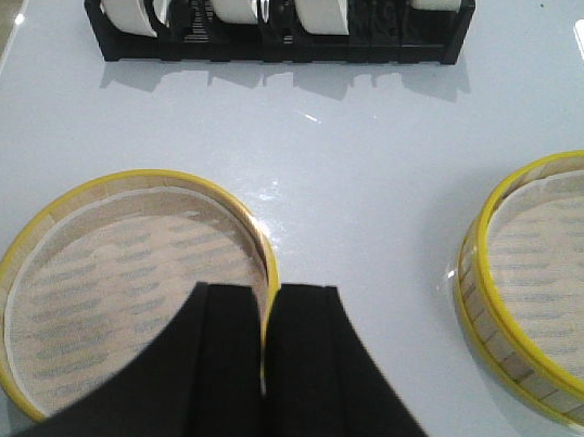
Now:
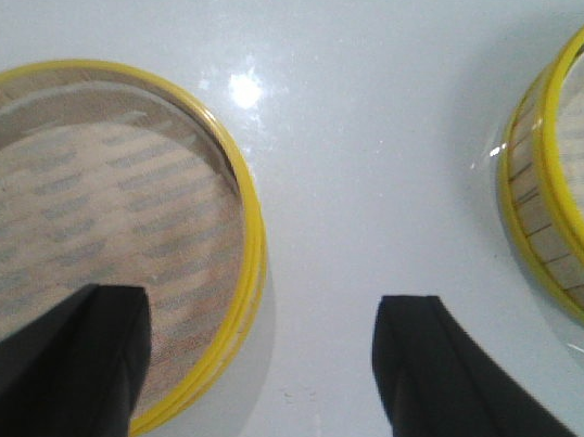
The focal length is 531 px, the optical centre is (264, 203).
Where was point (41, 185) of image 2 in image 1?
[122, 256]
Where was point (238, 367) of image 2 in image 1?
hidden
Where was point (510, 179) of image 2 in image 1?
[460, 280]
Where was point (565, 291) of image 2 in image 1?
[498, 364]
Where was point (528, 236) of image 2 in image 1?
[472, 322]
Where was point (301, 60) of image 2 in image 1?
[314, 185]
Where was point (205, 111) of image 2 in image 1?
[246, 211]
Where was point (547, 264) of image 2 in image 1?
[486, 342]
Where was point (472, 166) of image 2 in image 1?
[435, 270]
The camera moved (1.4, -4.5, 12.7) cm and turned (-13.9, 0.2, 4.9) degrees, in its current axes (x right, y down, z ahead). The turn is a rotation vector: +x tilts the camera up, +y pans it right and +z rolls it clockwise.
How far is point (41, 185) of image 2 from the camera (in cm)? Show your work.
Same point in image 1: (122, 256)
Lens distortion: small
Without the rotation = (122, 256) rotated by (13.9, -0.2, -4.9) degrees = (119, 139)
Disparity in x = 119 − 41 = 78 px
Pixels from centre = 119 − 264 = -145 px
Depth = (focal length × move right − pixels from centre × move ahead) / disparity = (531 × 1.4 − (-145) × 12.7) / 78 = (743.4 − (-1841.5)) / 78 = 2584.9 / 78 = 33.1 cm
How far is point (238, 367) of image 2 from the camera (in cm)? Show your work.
Same point in image 1: hidden, so can't triangulate
Depth ≈ 32.4 cm
